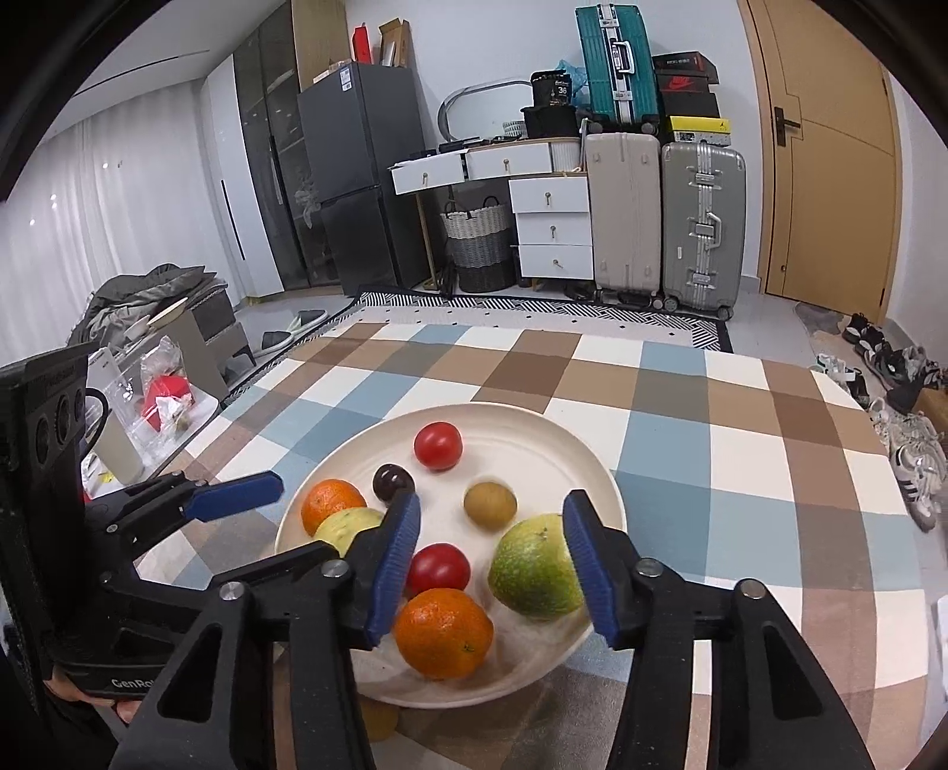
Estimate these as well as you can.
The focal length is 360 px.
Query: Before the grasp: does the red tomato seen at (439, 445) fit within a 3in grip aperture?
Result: yep
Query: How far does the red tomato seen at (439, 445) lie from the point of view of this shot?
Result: 9.9in
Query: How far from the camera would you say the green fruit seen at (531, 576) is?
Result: 5.8in
